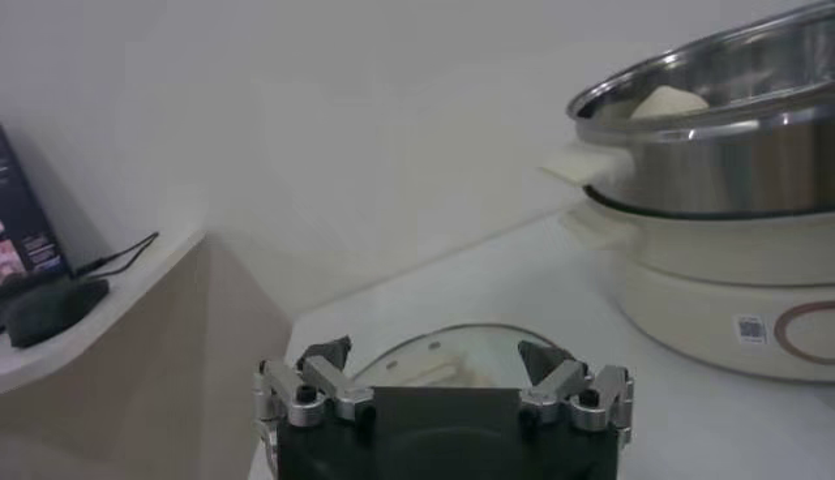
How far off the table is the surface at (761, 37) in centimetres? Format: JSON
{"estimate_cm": 20.4}
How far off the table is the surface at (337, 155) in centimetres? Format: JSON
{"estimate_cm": 21.6}
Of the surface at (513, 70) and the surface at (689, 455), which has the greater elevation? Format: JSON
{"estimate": "surface at (513, 70)"}
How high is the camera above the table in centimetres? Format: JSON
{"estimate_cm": 30.9}
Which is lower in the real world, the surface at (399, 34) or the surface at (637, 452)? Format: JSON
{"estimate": "surface at (637, 452)"}
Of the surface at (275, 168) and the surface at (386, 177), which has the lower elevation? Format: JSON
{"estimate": "surface at (386, 177)"}
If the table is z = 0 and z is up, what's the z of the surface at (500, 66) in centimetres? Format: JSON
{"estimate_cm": 24.7}
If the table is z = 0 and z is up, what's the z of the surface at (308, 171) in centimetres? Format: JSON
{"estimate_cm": 21.0}
